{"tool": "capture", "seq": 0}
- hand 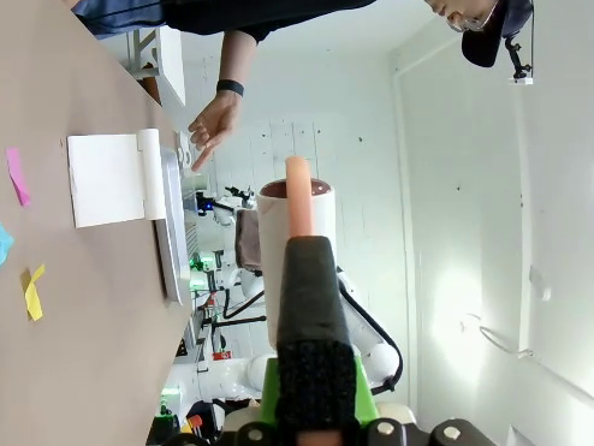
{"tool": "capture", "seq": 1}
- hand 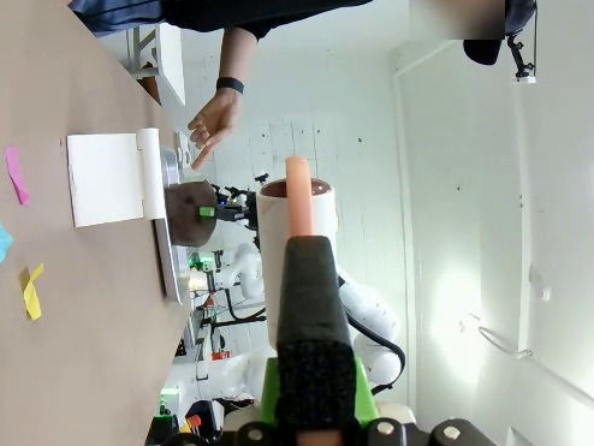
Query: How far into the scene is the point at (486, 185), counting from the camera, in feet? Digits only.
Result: 9.0
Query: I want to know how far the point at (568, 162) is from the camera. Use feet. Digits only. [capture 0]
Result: 6.4
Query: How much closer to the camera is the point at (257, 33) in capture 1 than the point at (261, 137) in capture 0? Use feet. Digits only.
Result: 10.2
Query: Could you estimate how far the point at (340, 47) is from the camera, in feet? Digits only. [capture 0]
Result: 12.9
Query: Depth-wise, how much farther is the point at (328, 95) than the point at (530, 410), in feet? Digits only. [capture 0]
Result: 5.6
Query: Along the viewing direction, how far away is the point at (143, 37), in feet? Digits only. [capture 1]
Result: 4.7
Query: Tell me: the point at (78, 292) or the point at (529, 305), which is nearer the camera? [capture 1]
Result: point at (78, 292)
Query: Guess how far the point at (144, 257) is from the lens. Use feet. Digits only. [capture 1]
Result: 2.5
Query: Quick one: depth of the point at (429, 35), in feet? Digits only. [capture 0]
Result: 10.8
